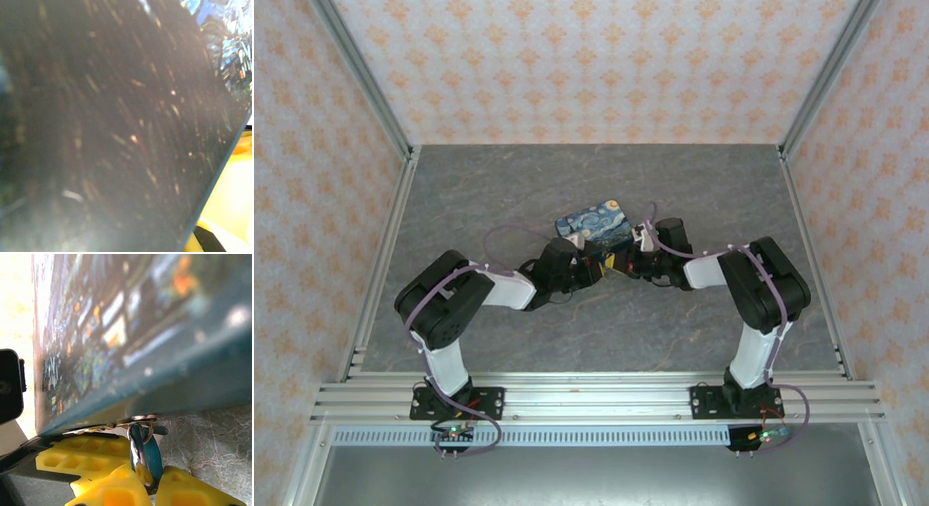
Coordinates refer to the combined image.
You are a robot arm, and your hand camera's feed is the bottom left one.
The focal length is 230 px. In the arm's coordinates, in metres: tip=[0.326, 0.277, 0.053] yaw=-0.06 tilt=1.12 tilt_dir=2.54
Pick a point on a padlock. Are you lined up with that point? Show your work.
Padlock: pixel (147, 459)
Going straight down, the gripper lands at: (219, 464)
Gap right in the image ≈ 0.006 m, ignoring height (the point only appears left of the landing spot because of the viewpoint)
Gap up in the image ≈ 0.009 m
Image right, in the arm's axes = (cos(yaw), sin(yaw)) = (cos(-0.06), sin(-0.06)) = (0.998, -0.060)
Image up, in the arm's axes = (-sin(yaw), cos(yaw)) = (0.060, 0.998)
Move = gap right × image right + gap up × image up = 0.006 × (0.998, -0.060) + 0.009 × (0.060, 0.998) = (0.007, 0.009) m
Goal = tip + move = (0.326, 0.277) + (0.007, 0.009) = (0.333, 0.286) m
Length of the move = √(0.007² + 0.009²) = 0.011 m
Lined up (within 0.02 m)? 0.011 < 0.02, so yes
